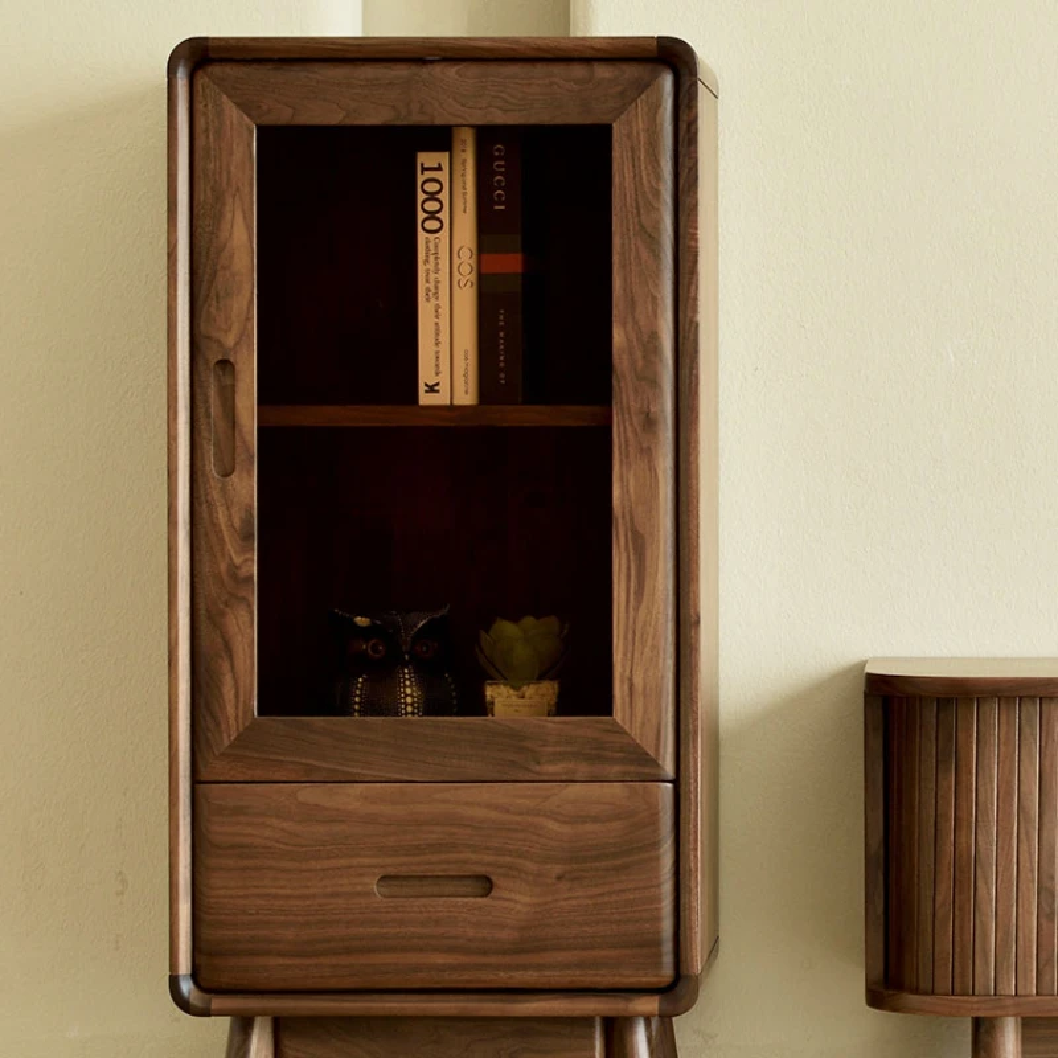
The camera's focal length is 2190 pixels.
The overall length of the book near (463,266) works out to 1 foot.
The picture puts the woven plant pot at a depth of 7 feet.
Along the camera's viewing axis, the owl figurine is 7 feet out.
